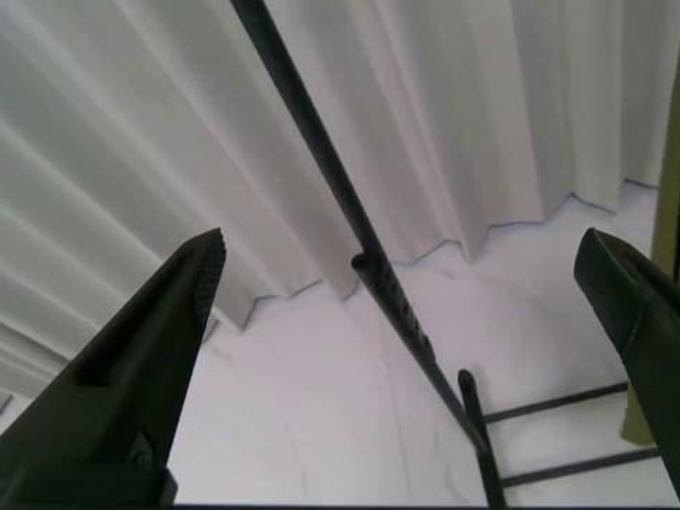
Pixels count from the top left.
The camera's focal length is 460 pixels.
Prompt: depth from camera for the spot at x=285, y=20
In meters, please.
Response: Approximately 0.890 m

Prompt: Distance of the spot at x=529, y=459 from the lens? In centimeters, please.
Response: Approximately 95.5 cm

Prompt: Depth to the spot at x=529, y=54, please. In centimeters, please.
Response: Approximately 95.5 cm

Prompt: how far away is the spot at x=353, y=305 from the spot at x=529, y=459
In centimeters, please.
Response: Approximately 64.9 cm

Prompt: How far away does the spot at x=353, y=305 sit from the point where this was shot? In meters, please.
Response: Approximately 1.411 m

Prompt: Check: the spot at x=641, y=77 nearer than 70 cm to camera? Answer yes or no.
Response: No

